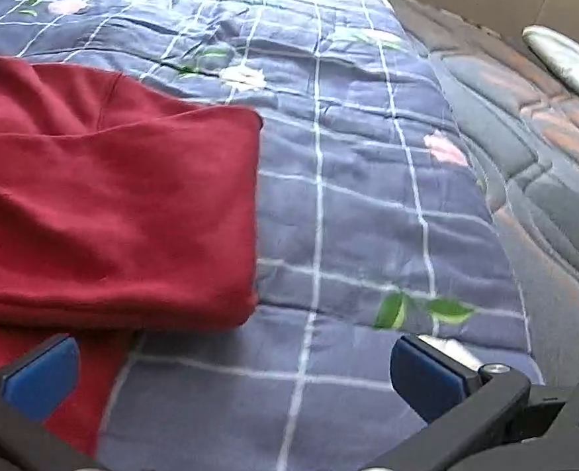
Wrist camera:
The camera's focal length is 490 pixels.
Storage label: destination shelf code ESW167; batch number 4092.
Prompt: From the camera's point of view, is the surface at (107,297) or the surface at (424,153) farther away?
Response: the surface at (424,153)

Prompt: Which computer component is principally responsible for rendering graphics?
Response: The graphics processing unit (GPU)

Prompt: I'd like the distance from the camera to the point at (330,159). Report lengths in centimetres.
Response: approximately 32.7 centimeters

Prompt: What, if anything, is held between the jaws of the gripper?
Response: Nothing is held

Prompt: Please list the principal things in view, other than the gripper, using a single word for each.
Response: Garment, bedding

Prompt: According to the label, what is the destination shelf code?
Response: ESW167

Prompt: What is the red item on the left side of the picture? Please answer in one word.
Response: Garment

